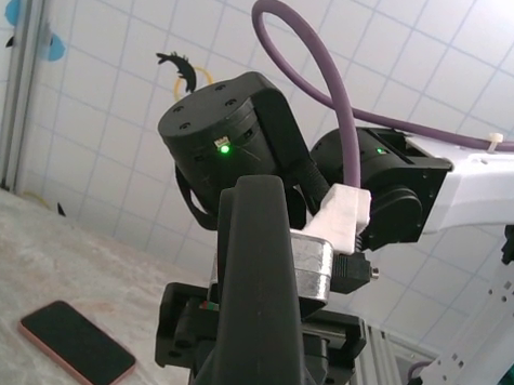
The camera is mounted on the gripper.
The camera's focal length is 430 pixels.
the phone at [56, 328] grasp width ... 7 cm
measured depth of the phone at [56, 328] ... 54 cm
